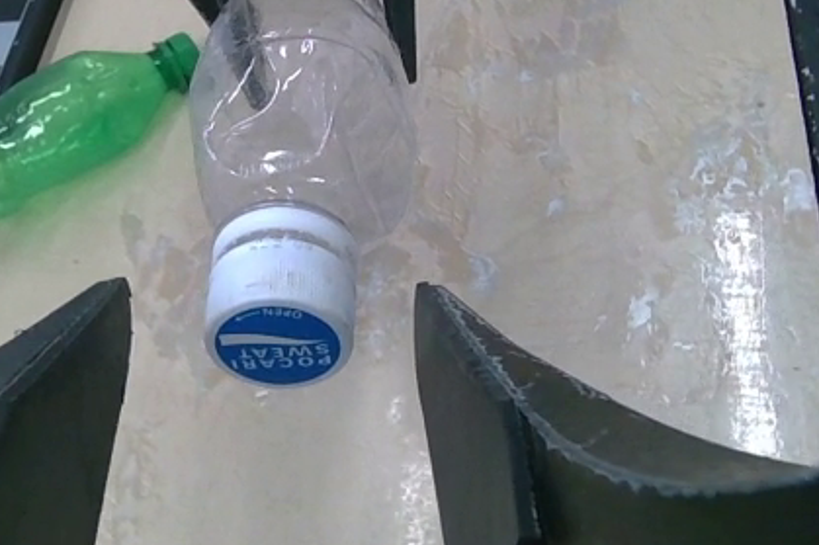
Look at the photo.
3.9cm of clearance, enough for the white cap? Answer in JSON.
=> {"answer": true}
Looking at this photo, is the white cap or the green bottle farther from where the picture was taken? Answer in JSON.
=> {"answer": "green bottle"}
